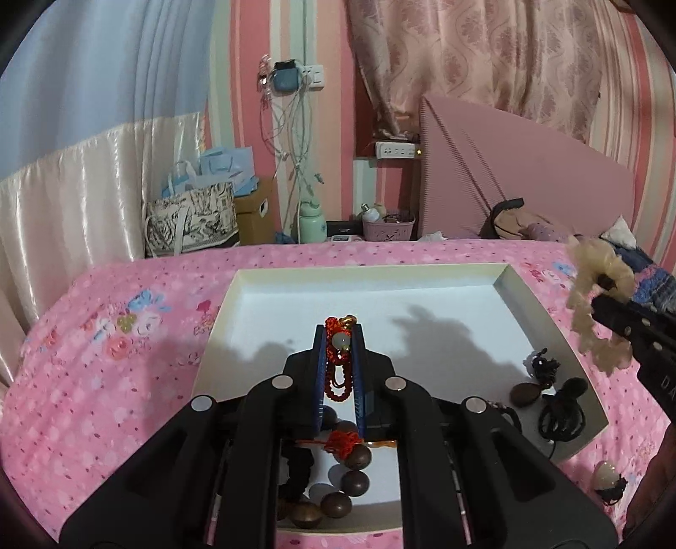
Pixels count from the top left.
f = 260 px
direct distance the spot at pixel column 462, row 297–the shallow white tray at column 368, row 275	0.117 metres
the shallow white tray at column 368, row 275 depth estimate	0.284 metres
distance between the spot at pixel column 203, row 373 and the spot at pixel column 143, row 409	0.081 metres
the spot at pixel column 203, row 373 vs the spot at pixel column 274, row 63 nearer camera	the spot at pixel column 203, row 373
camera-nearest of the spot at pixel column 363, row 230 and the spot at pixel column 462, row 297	the spot at pixel column 462, row 297
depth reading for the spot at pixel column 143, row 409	0.157 metres
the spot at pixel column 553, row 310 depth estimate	0.245 metres
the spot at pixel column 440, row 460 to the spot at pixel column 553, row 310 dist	0.322 metres
